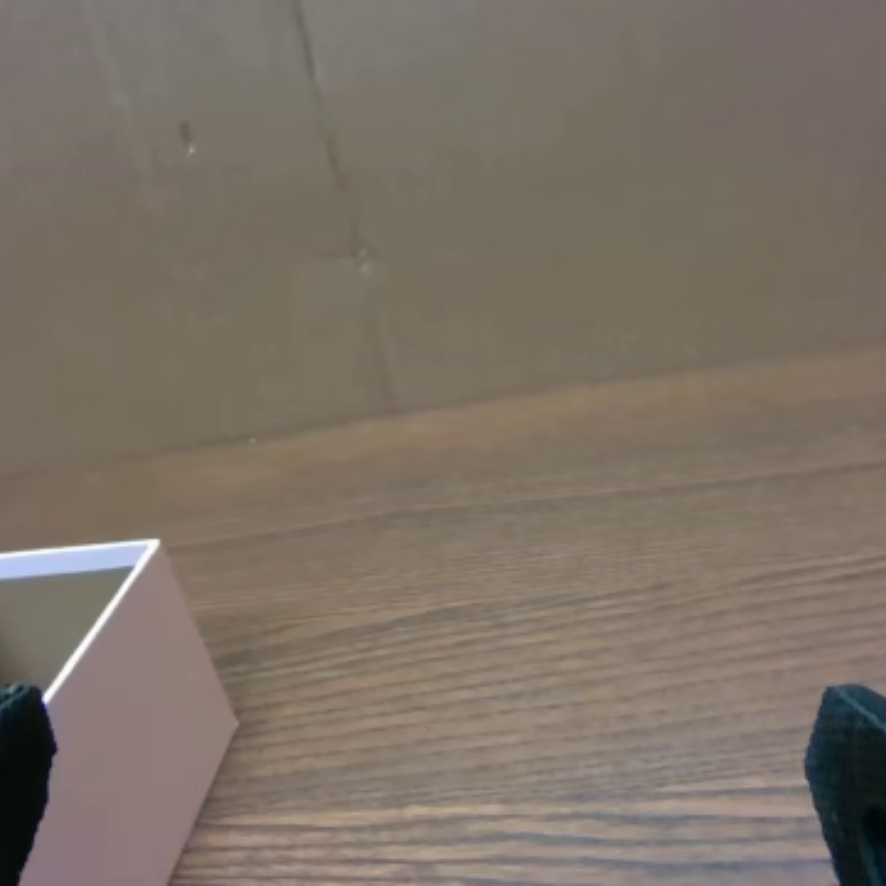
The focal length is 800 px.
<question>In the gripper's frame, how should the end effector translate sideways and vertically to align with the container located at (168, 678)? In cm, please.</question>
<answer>10.0 cm to the left / 14.5 cm down.</answer>
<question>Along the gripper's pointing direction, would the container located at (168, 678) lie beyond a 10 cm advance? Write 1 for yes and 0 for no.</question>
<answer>1</answer>
